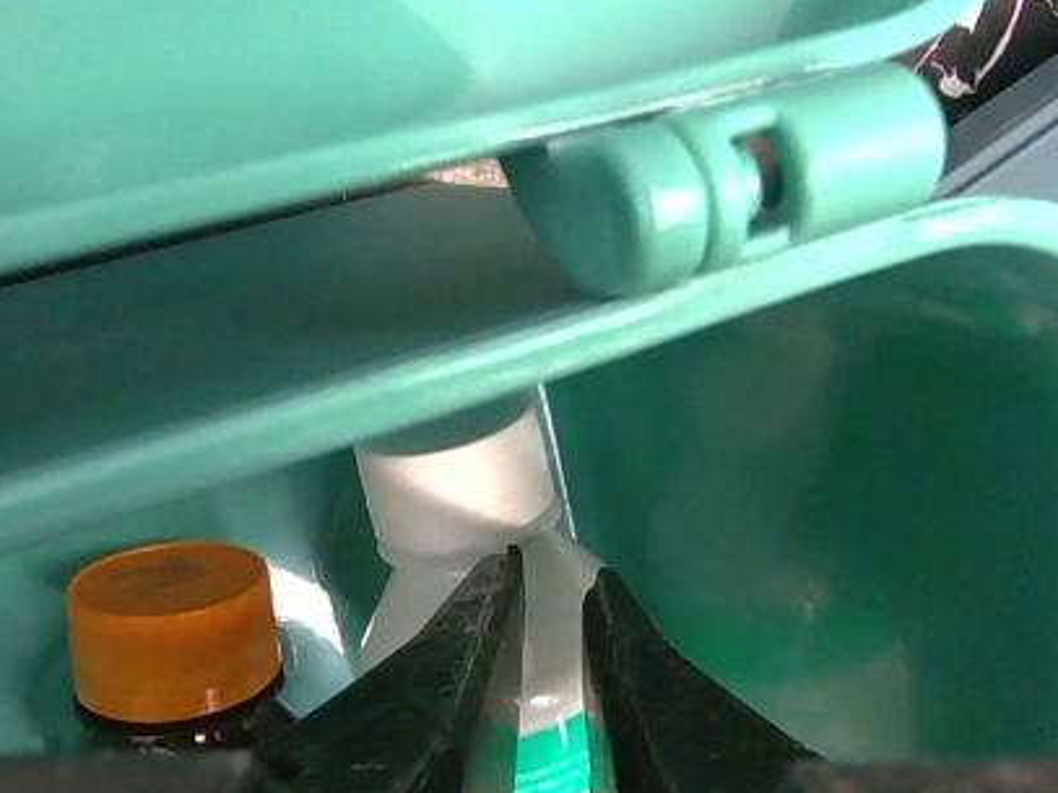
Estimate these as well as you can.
### please estimate depth for the orange cap
In cm, please. Round it.
13

### please estimate depth for the white bottle
In cm, please. Round it.
16

### Estimate the orange cap's real width, not how big it looks in the image. In cm, please. Round it.
3

